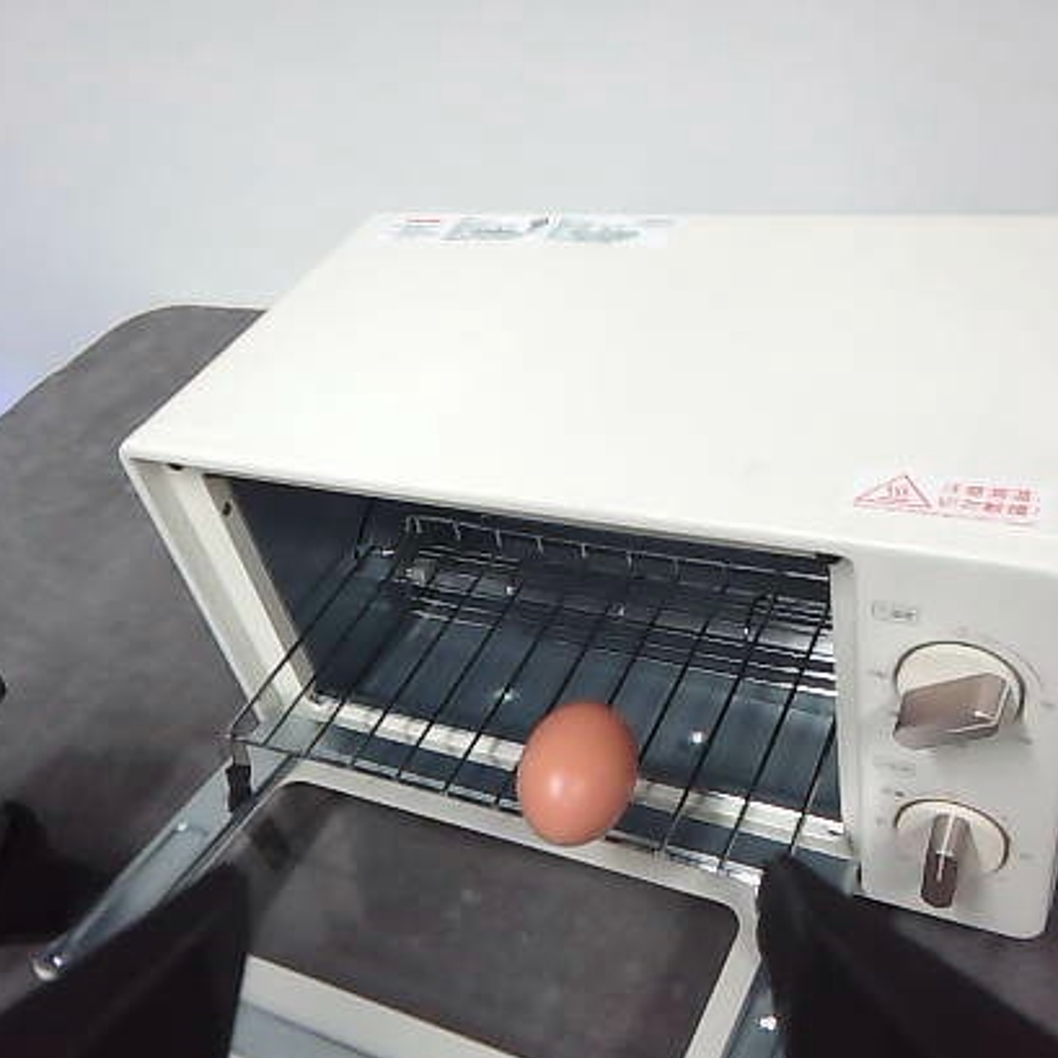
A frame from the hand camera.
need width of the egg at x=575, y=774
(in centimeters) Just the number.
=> 4.4
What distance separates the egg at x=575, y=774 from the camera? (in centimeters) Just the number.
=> 43.6
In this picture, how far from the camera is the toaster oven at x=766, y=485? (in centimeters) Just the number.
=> 36.4
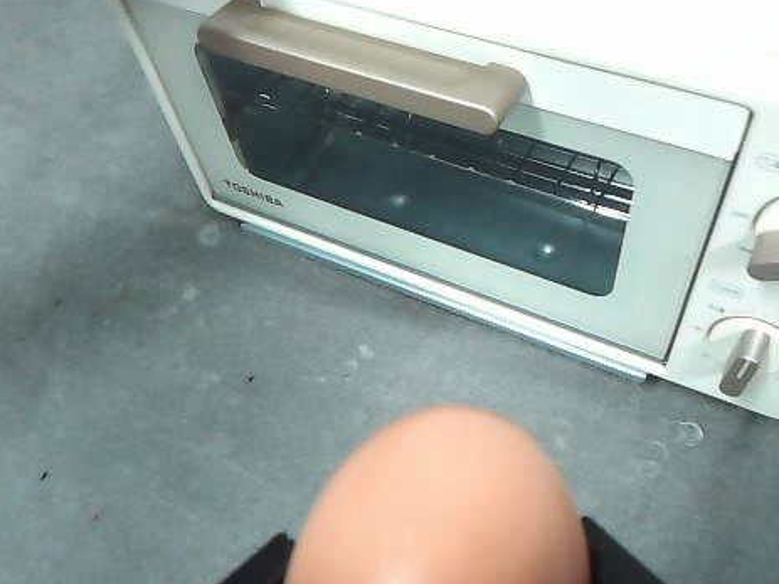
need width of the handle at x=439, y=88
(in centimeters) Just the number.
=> 2.3
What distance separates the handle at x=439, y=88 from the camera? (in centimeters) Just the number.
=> 27.7
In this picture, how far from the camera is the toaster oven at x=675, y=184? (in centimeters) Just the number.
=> 29.1
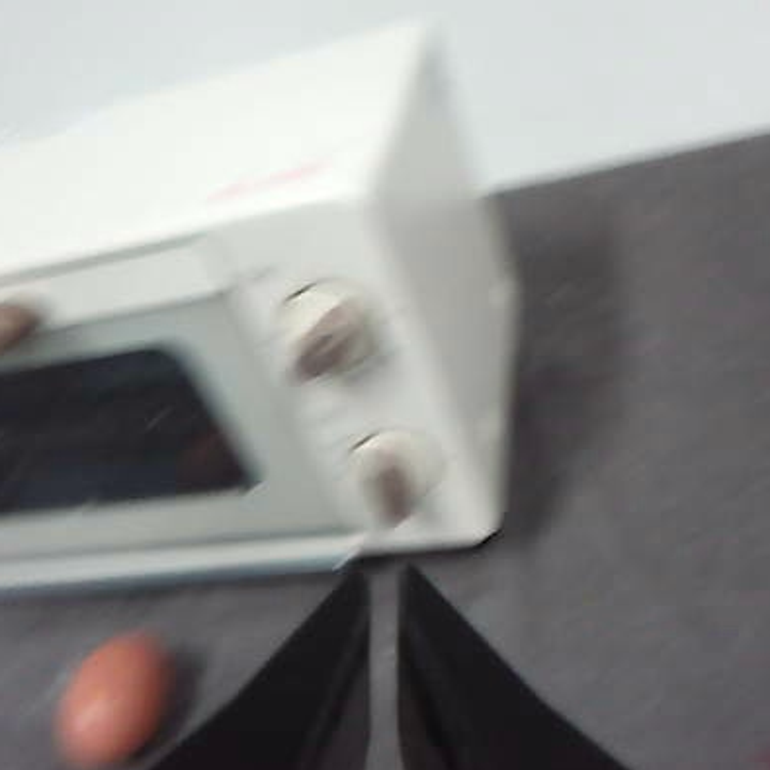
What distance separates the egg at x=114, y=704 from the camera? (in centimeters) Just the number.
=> 37.6
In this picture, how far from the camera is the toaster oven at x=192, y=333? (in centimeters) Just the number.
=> 34.7
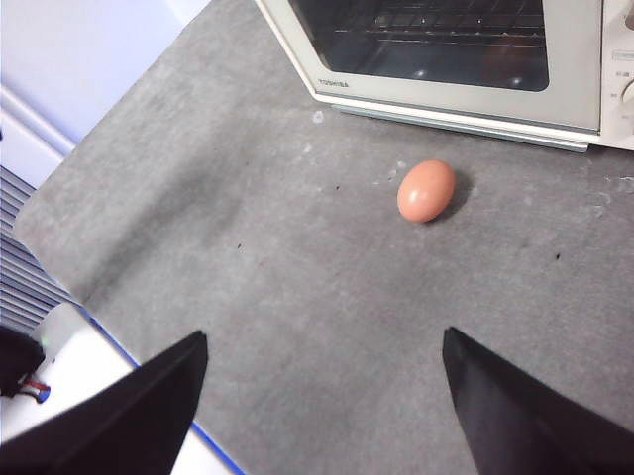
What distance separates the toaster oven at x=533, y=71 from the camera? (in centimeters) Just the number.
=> 31.2
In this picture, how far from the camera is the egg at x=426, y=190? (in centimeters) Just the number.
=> 36.6
